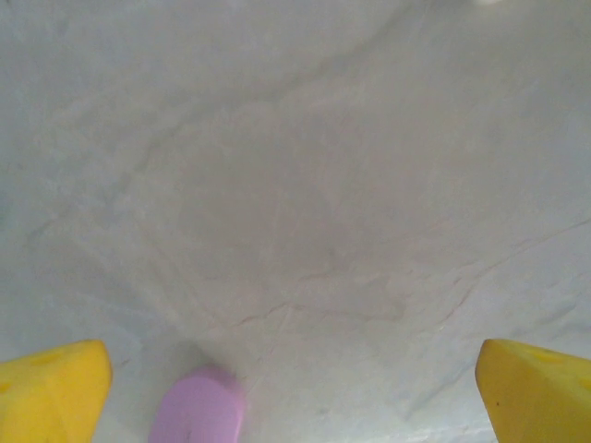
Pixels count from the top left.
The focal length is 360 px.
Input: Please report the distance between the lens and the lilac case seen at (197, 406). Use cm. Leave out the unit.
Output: 16.8
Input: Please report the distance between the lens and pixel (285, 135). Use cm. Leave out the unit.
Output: 20.4
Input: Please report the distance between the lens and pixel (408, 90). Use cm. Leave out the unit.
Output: 20.2
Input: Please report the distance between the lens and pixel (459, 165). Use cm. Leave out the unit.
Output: 19.7
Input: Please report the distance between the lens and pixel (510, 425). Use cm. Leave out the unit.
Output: 8.1
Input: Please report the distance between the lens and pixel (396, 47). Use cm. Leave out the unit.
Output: 20.5
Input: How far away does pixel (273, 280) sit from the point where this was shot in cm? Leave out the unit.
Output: 19.7
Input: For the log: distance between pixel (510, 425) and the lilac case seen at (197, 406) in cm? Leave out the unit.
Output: 13.4
